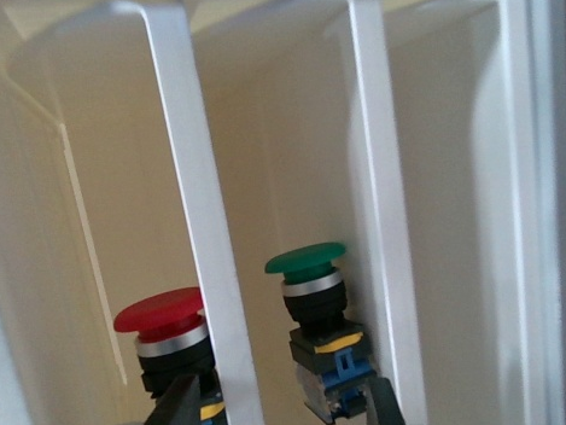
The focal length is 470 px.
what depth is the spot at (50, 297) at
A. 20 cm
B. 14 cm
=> A
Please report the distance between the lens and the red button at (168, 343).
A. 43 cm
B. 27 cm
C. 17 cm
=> C
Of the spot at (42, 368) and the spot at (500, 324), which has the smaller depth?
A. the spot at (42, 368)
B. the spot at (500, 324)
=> A
